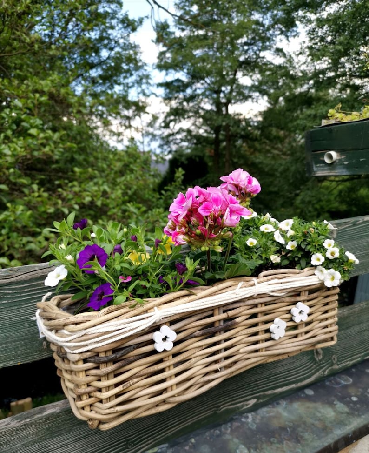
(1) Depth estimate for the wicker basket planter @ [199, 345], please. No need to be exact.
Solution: 890mm.
